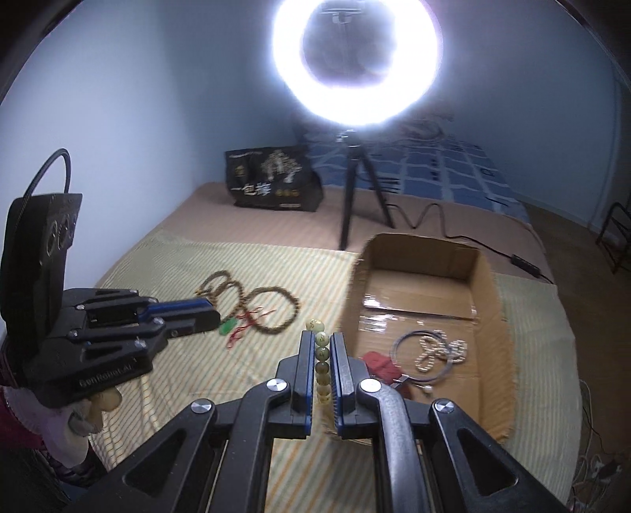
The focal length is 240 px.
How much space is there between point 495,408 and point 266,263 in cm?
39.1

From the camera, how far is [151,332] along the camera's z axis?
0.360 feet

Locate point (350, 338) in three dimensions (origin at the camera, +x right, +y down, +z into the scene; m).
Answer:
(0.036, 0.070, 0.257)

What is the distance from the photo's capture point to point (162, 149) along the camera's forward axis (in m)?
0.535

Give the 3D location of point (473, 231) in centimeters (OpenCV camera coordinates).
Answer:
(32.5, -9.0, 42.7)

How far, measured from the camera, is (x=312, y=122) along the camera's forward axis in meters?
1.039

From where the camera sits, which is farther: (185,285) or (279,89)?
(279,89)

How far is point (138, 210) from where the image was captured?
20.78 inches

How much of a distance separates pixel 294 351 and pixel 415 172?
0.712 meters

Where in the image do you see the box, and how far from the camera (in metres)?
[489, 284], 0.251 metres

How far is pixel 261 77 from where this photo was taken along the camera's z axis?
781 mm

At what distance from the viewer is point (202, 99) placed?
0.584 m

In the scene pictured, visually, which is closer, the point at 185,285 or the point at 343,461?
the point at 343,461

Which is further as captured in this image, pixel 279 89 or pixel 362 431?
pixel 279 89

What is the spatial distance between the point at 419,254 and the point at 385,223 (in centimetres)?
16.5

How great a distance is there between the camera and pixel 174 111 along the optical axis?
20.32 inches

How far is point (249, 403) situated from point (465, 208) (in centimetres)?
61.0

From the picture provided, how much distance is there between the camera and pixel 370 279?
346mm

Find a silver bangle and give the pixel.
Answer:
[424,355]
